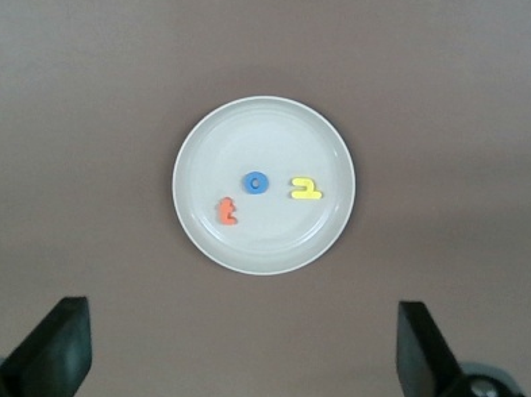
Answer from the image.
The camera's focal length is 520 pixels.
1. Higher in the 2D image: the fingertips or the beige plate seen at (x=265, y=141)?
The beige plate seen at (x=265, y=141) is higher in the 2D image.
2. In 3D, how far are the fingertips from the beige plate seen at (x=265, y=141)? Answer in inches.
The distance separating the beige plate seen at (x=265, y=141) from the fingertips is 16.6 inches.
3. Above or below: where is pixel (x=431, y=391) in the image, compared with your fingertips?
In the image, pixel (x=431, y=391) is below the fingertips.
